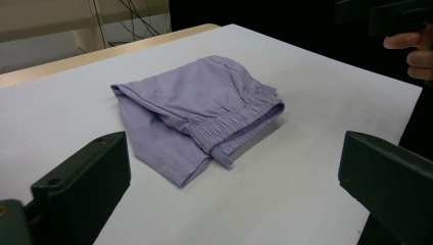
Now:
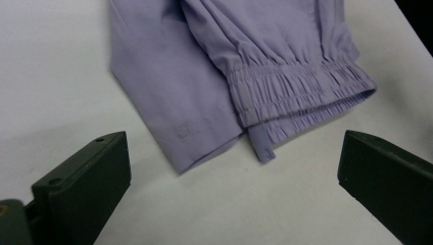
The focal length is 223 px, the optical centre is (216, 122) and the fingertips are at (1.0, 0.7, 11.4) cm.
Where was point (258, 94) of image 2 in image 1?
[206, 135]
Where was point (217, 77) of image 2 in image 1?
[186, 137]
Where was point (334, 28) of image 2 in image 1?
[246, 86]
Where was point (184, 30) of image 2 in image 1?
[163, 125]
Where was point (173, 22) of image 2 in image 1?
[157, 124]
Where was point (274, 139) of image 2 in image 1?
[226, 152]
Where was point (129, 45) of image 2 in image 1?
[139, 141]
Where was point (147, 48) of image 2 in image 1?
[148, 139]
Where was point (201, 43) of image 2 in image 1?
[172, 126]
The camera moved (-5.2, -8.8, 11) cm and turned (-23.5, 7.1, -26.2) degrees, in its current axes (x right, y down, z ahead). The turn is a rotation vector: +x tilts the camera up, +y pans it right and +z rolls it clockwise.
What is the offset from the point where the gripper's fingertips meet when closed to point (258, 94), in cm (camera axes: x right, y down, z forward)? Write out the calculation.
Same point in image 1: (206, 135)
Lens distortion: small
Corrected for the turn = (206, 135) rotated by (23.5, -7.1, 26.2) degrees = (194, 30)
Shift in x = 194 − 258 = -64 px
Pixels from centre = 194 − 216 = -22 px
Depth = (focal length × move right − pixels from centre × move ahead) ÷ shift = (223 × (-5.2) − (-22) × 11) ÷ (-64) = (-1159.6 − (-242)) ÷ (-64) = -917.6 ÷ (-64) = 14.3 cm
Right of the camera = (x − centre x) × depth ÷ focal length = (258 − 216) × 14.3 ÷ 223 = 2.7 cm
Down from the camera = (y − centre y) × depth ÷ focal length = (94 − 122) × 14.3 ÷ 223 = -1.8 cm
Offset = (right, down, depth) − fingertips = (2.7, -1.8, 14.3) − (1.0, 0.7, 11.4) = (1.7, -2.5, 2.9) cm
Would closing now pinch that exact spot? no
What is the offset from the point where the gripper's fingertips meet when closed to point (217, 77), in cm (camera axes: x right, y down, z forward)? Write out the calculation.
Same point in image 1: (186, 137)
Lens distortion: small
Corrected for the turn = (186, 137) rotated by (23.5, -7.1, 26.2) degrees = (173, 21)
Shift in y = 21 − 77 = -56 px
Pixels from centre = 21 − 122 = -101 px
Depth = (focal length × move down − pixels from centre × move ahead) ÷ shift = (223 × (-8.8) − (-101) × 11) ÷ (-56) = (-1962.4 − (-1111)) ÷ (-56) = -851.4 ÷ (-56) = 15.2 cm
Right of the camera = (x − centre x) × depth ÷ focal length = (217 − 216) × 15.2 ÷ 223 = 0.1 cm
Down from the camera = (y − centre y) × depth ÷ focal length = (77 − 122) × 15.2 ÷ 223 = -3.1 cm
Offset = (right, down, depth) − fingertips = (0.1, -3.1, 15.2) − (1.0, 0.7, 11.4) = (-0.9, -3.8, 3.8) cm
Would closing now pinch that exact spot? no
